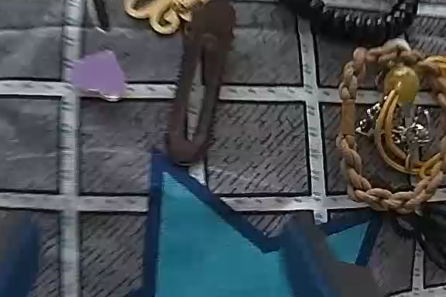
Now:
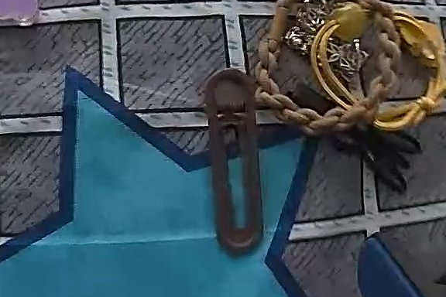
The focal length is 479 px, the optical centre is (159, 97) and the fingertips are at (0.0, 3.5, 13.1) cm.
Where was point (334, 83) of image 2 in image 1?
[399, 155]
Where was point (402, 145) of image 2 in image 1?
out of view
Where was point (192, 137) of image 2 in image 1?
[271, 221]
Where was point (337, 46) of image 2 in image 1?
[400, 119]
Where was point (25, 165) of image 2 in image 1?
[108, 243]
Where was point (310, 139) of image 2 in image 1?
[374, 222]
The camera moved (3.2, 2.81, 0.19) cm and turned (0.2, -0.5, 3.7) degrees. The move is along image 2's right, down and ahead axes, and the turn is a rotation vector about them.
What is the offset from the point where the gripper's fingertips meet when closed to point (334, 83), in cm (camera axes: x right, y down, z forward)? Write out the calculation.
Match in image 1: (399, 155)
Lens distortion: too large to triangulate
Depth ≈ 15.4 cm
Right of the camera ≈ 5.9 cm
Down from the camera ≈ -0.4 cm
Offset = (right, down, depth) − fingertips = (5.9, -0.4, 15.4) − (0.0, 3.5, 13.1) = (5.9, -3.9, 2.3) cm
Between the fingers? no
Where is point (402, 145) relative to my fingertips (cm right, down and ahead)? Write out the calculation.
Match in image 1: out of view, so can't triangulate
Depth ≈ 15.7 cm
Right of the camera ≈ 8.8 cm
Down from the camera ≈ 1.8 cm
Offset = (right, down, depth) − fingertips = (8.8, 1.8, 15.7) − (0.0, 3.5, 13.1) = (8.8, -1.7, 2.6) cm
Between the fingers? no
